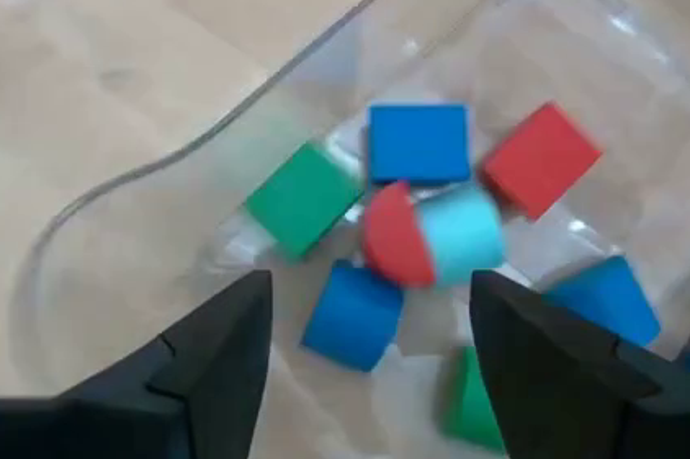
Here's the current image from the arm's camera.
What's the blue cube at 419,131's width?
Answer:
38 mm
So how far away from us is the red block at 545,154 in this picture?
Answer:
206 mm
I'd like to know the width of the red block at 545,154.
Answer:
39 mm
